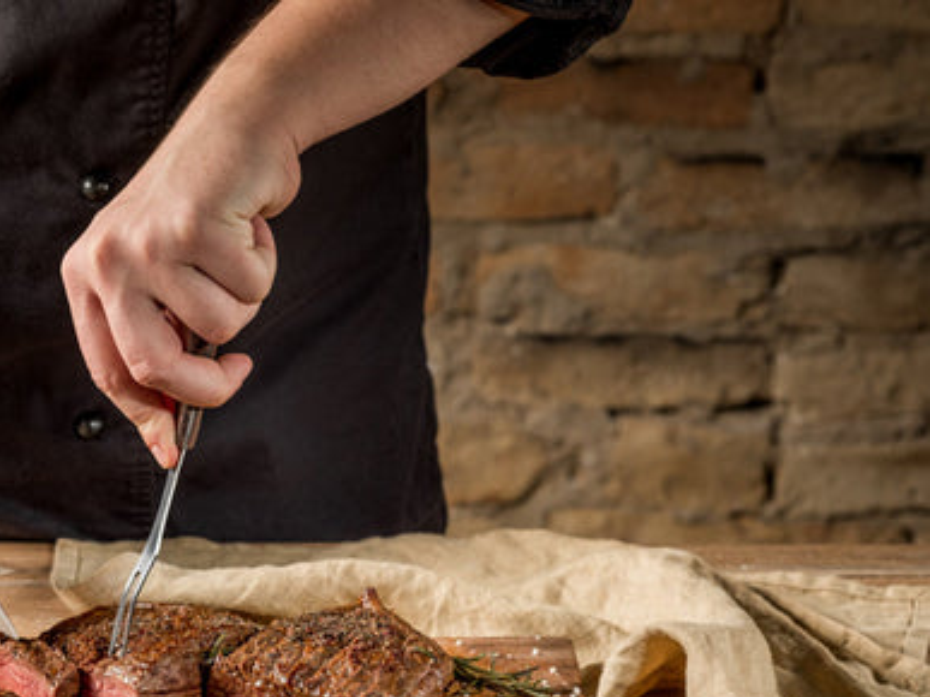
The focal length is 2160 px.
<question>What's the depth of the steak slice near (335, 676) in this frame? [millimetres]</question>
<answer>about 1082 mm</answer>
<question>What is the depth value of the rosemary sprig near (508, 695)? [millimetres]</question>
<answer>about 1119 mm</answer>
